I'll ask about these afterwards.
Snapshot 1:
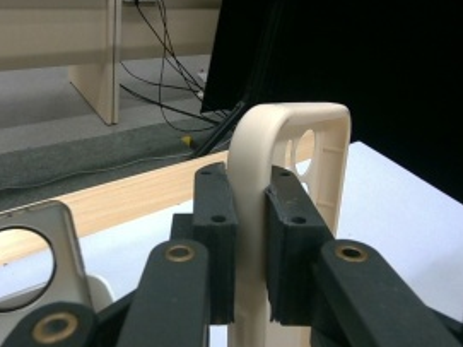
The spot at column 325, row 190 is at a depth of 18.8 cm.
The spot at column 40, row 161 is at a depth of 150.5 cm.
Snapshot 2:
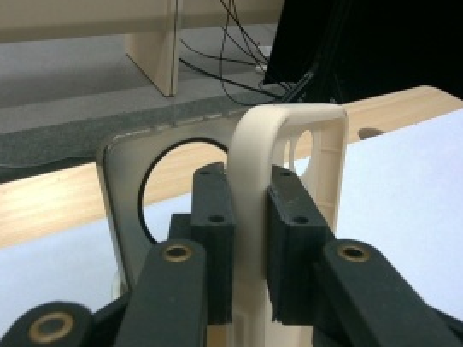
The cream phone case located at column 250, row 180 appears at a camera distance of 9.4 cm.
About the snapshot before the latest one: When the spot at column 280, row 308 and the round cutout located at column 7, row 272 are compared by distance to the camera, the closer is the spot at column 280, row 308.
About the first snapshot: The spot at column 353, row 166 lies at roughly 61.9 cm from the camera.
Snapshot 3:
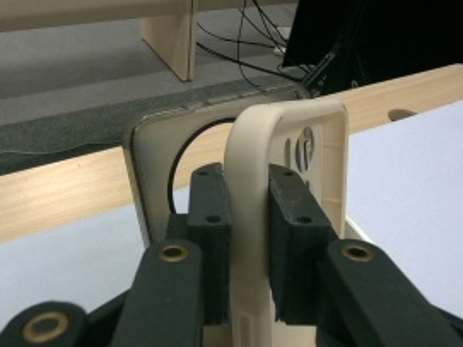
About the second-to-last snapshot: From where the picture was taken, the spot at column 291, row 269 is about 7.9 cm away.
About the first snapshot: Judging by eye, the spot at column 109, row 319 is 6.5 cm from the camera.
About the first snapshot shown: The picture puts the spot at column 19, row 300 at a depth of 22.5 cm.
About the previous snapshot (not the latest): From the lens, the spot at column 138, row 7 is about 146.8 cm away.
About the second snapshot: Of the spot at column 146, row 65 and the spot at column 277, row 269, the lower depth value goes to the spot at column 277, row 269.
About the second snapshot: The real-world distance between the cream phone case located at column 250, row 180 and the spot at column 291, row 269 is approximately 2.5 cm.
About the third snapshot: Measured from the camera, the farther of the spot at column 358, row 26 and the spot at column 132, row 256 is the spot at column 358, row 26.
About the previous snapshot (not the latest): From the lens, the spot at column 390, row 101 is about 58.8 cm away.
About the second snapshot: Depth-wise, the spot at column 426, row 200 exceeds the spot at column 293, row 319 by 29.5 cm.
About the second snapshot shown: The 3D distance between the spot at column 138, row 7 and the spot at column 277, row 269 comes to 159.5 cm.
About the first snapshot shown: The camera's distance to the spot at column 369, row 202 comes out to 54.6 cm.
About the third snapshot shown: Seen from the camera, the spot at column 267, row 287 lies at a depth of 9.6 cm.
